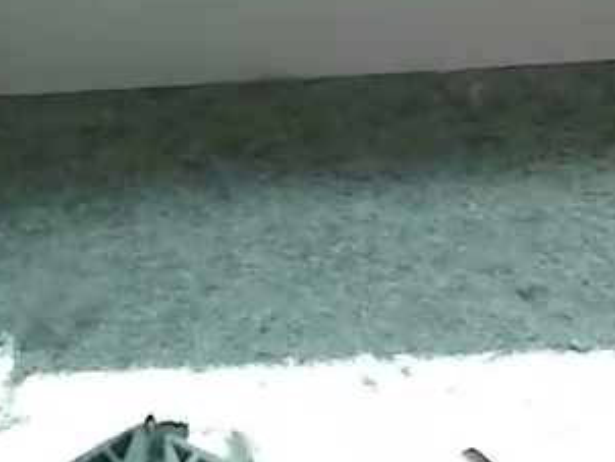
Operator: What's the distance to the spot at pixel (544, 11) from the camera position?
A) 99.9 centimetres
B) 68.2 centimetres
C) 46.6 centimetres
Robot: C) 46.6 centimetres
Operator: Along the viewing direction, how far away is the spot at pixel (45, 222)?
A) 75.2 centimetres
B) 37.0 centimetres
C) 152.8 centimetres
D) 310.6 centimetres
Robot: B) 37.0 centimetres
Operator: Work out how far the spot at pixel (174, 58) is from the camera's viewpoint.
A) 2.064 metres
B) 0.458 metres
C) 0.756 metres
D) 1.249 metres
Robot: B) 0.458 metres
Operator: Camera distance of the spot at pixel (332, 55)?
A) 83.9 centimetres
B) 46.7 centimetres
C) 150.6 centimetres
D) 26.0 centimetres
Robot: B) 46.7 centimetres
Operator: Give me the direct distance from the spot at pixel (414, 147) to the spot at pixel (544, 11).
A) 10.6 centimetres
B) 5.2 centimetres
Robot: A) 10.6 centimetres
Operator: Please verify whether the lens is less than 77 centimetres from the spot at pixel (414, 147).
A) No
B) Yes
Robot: B) Yes
